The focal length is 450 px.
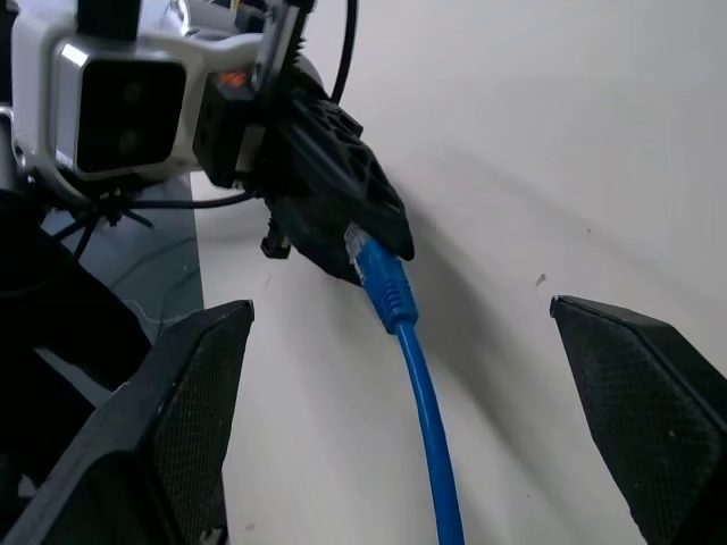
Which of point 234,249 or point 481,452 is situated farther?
point 234,249

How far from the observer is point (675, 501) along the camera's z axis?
64mm

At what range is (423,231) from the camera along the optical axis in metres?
0.246

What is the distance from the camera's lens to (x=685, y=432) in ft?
0.201

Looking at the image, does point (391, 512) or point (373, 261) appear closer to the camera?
point (373, 261)

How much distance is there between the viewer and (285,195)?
0.531 ft

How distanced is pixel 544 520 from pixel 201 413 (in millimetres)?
120

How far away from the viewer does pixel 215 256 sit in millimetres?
309

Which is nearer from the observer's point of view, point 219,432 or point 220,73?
point 219,432

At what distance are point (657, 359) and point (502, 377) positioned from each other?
0.112 metres

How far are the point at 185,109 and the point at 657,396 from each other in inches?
6.32

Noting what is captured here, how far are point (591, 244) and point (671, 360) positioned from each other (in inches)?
5.67

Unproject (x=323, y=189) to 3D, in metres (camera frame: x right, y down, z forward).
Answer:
(-0.011, -0.026, 0.140)

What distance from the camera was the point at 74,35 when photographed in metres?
0.136

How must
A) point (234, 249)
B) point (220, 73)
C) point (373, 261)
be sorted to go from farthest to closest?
point (234, 249) → point (220, 73) → point (373, 261)

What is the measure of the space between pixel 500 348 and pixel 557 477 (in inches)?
2.11

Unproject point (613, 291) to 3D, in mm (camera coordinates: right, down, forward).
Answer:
(103, 7, 179)

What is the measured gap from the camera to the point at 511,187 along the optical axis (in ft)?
0.786

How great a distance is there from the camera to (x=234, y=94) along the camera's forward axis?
0.486 feet

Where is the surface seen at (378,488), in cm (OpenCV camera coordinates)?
(0.8, 8.1, 16.6)

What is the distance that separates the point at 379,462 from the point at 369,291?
0.275ft

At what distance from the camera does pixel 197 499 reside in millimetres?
70

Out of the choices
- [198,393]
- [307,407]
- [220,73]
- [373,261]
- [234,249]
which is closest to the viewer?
[198,393]
